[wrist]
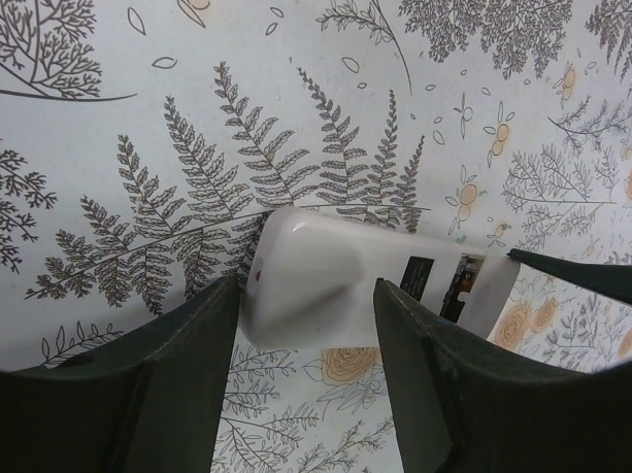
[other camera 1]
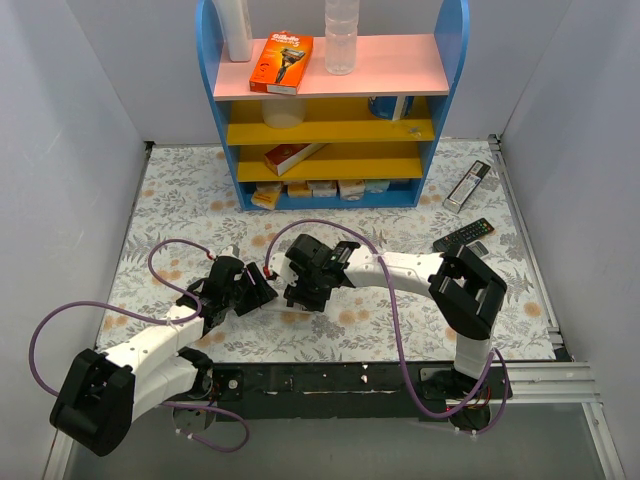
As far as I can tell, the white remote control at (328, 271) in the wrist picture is 14.9 centimeters from the camera.
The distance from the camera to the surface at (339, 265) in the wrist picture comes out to 15.1 centimeters.
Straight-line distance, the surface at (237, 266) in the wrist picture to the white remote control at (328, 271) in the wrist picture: 3.4 centimeters.
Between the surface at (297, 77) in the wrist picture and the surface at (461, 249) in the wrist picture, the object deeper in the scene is the surface at (461, 249) in the wrist picture.
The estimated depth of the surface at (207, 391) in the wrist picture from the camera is 10.6 centimeters.
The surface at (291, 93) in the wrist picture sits 14.0 centimeters from the camera.
